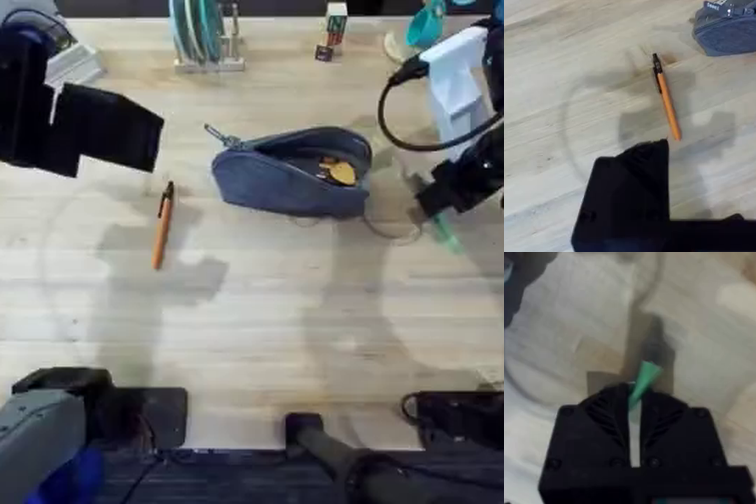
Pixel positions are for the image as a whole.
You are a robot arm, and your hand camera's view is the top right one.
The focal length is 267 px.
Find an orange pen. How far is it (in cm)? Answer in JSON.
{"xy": [667, 98], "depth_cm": 43.6}
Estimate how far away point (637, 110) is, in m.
0.440
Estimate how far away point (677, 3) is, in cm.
43.1
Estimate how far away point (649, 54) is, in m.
0.433
